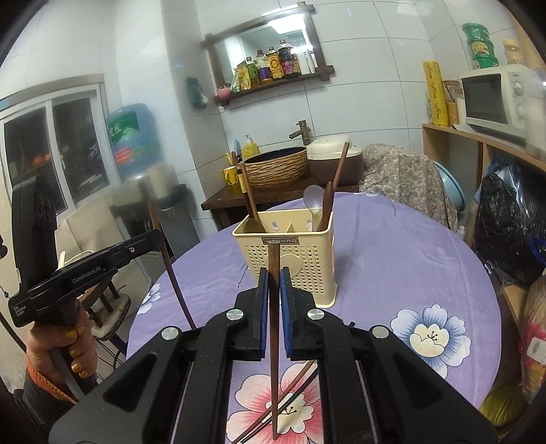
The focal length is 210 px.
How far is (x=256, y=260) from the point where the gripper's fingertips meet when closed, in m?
0.192

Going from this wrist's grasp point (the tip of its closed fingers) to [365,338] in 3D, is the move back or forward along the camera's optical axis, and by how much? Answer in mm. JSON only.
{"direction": "back", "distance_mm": 66}

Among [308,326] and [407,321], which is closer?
[308,326]

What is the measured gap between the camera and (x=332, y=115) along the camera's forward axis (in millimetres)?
1097

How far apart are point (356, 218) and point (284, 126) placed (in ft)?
2.945

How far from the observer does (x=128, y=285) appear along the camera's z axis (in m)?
1.022

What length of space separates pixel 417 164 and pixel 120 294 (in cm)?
131.5

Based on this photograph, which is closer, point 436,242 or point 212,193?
point 436,242

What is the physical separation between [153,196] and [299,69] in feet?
3.392

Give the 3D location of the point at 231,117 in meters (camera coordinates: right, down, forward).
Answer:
(-0.282, -0.684, 1.265)

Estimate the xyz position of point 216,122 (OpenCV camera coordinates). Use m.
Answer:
(-0.371, -0.638, 1.238)

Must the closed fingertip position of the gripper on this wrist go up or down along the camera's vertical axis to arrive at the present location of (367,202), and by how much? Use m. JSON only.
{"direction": "up", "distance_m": 0.091}

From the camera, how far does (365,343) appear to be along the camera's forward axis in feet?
0.204

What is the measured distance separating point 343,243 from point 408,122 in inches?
40.72

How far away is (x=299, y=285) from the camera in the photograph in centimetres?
32.1

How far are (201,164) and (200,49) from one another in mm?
863

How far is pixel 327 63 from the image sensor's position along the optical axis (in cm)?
94.3

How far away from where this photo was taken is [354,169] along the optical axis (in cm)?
77.3

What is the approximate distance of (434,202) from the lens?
0.710 m

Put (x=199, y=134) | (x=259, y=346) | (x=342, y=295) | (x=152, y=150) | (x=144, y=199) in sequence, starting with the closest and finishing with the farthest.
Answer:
(x=259, y=346) → (x=342, y=295) → (x=144, y=199) → (x=152, y=150) → (x=199, y=134)

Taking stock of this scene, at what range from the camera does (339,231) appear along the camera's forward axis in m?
0.511

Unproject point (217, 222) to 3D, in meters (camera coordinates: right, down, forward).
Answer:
(-0.322, 0.015, 1.180)

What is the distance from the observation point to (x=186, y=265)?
1.775 ft

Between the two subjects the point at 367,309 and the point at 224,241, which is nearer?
the point at 367,309

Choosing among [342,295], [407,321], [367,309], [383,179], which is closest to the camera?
[407,321]

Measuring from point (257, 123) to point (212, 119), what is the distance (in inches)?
11.50

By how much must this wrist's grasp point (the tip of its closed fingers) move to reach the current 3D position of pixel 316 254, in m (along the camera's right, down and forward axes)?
(0.056, 0.010, 0.146)
